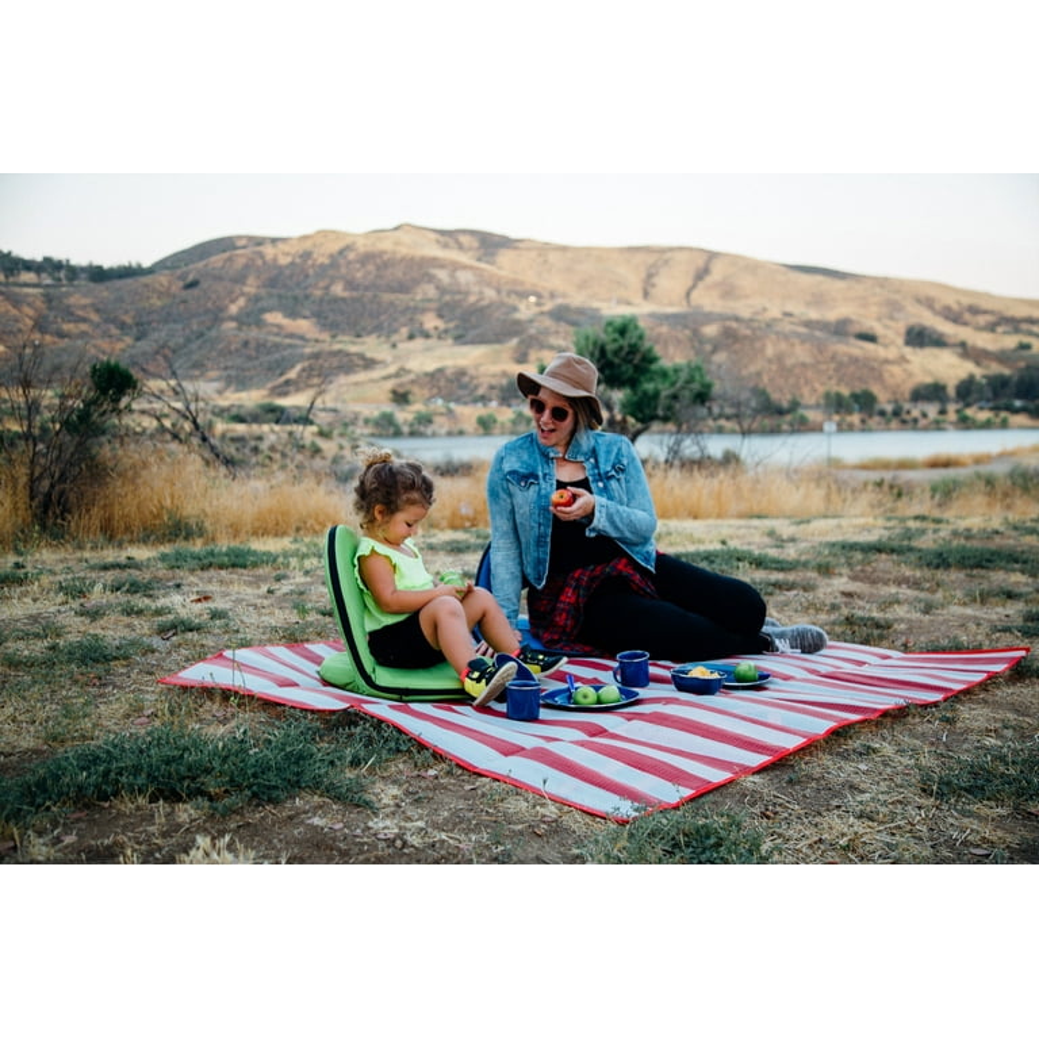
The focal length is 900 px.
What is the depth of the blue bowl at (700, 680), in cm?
365.8
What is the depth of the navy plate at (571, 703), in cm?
354.7
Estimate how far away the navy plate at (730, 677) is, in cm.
384.8
